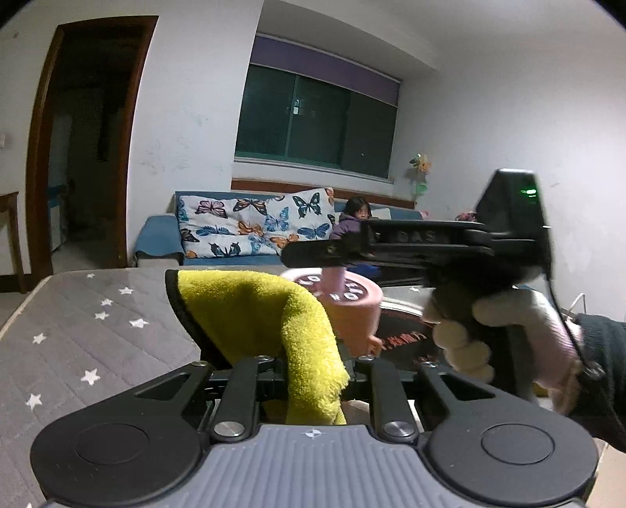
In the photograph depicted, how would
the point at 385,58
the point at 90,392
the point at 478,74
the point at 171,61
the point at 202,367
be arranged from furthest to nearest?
the point at 385,58
the point at 478,74
the point at 171,61
the point at 90,392
the point at 202,367

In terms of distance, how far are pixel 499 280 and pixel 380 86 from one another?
12.278ft

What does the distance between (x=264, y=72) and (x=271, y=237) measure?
6.134ft

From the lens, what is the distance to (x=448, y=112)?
2.525m

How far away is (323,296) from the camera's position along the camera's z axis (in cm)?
21.4

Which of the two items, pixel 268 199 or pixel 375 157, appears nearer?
pixel 268 199

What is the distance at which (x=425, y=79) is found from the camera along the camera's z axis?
8.819 ft

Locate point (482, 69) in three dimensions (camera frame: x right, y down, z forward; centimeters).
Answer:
(172.0, -210.6, 199.5)

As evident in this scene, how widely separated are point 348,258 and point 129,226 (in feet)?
6.854

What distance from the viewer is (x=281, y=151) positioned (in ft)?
9.234

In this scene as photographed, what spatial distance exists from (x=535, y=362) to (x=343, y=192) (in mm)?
2883

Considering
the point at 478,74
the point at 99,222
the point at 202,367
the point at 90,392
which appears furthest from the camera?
the point at 99,222

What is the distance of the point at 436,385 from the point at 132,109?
221.5cm

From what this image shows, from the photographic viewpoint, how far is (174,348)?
315 millimetres

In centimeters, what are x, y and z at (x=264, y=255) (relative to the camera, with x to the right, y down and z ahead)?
(-31.1, -13.7, 185.2)

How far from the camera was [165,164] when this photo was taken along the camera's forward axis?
1.744m

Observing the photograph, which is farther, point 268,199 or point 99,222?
point 99,222

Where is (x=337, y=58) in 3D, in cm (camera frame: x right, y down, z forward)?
(27.3, -248.8, 262.3)

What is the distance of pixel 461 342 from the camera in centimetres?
19.0

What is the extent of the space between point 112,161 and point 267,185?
2492 millimetres

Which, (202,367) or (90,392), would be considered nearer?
(202,367)

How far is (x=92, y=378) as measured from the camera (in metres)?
0.228

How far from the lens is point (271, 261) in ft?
5.790
